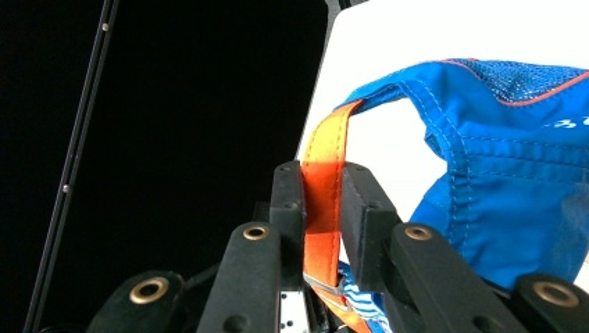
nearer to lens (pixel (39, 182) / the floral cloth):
not visible
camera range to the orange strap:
0.112 m
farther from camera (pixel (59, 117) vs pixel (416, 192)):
pixel (59, 117)
